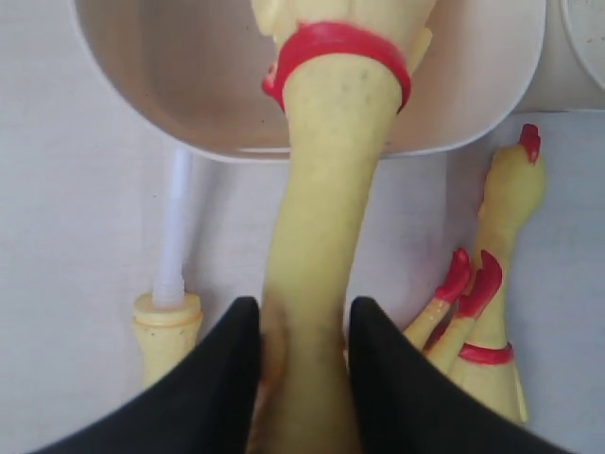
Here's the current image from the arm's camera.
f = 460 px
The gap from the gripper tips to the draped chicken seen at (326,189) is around 36 mm.
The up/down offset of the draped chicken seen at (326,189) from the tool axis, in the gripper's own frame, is 34 mm up.
